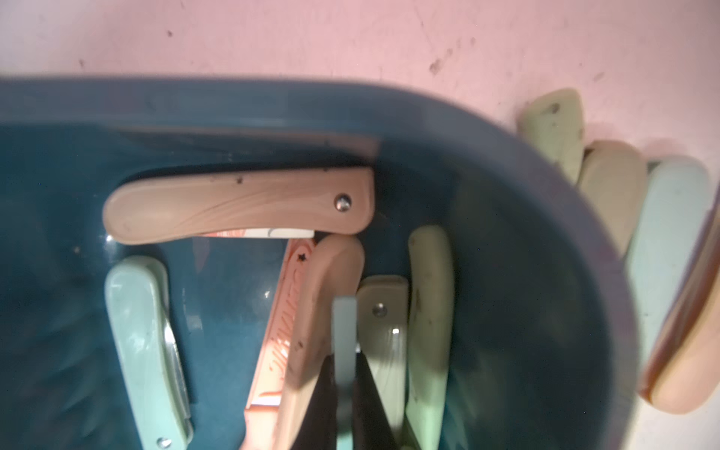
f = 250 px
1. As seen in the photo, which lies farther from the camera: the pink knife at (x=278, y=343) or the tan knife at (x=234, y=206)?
pink knife
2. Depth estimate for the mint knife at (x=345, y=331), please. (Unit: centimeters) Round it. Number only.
7
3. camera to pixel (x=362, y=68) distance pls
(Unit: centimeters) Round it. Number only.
9
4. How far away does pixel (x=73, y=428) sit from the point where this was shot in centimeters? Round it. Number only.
11
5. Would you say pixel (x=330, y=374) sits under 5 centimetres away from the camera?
no
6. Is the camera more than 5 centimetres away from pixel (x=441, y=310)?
yes
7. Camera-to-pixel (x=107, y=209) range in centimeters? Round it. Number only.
9
